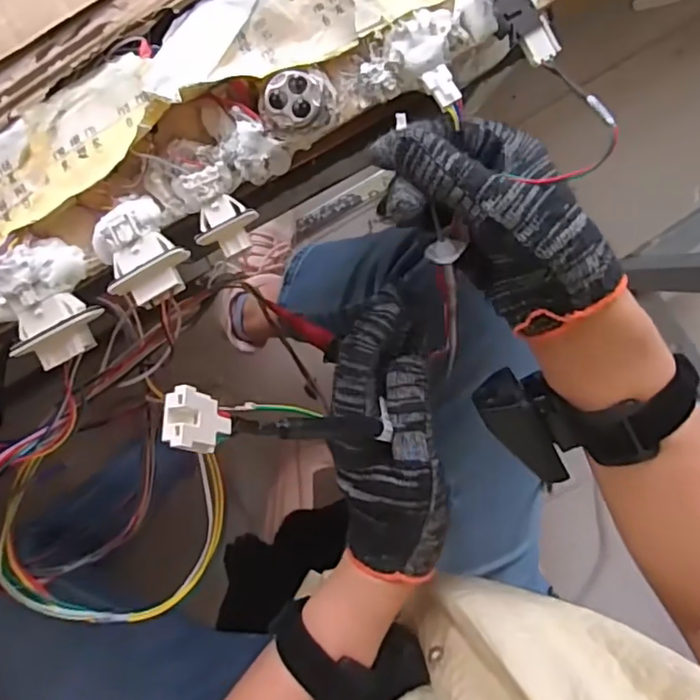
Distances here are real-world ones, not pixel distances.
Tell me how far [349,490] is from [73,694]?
415 millimetres

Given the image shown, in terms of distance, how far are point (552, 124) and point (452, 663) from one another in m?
0.959

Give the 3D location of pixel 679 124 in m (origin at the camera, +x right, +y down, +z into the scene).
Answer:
(0.595, -0.417, 1.053)

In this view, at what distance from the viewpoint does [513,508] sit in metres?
0.502

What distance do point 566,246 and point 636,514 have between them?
0.170 meters

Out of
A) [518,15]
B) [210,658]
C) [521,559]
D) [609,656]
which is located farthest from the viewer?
[210,658]

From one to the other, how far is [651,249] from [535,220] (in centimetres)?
75.6

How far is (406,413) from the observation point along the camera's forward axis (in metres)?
0.340

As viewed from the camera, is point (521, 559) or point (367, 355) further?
point (521, 559)

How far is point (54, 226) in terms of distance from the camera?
11.05 inches

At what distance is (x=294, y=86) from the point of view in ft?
0.857

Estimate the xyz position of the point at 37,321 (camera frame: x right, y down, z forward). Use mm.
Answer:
(-153, -16, 280)

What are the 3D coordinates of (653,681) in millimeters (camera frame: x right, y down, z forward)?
(134, 143, 306)

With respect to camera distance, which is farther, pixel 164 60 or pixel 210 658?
pixel 210 658

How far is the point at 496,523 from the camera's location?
50.2 cm

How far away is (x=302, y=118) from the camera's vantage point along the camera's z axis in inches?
10.42

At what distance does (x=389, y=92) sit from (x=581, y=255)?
0.120 meters

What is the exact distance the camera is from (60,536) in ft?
2.533

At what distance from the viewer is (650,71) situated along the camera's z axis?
3.410ft

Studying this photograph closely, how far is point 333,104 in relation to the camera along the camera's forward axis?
276mm

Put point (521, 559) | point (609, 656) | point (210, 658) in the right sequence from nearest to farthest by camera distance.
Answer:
point (609, 656), point (521, 559), point (210, 658)

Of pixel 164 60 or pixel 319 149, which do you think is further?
pixel 319 149

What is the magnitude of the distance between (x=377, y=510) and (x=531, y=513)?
21.1 cm
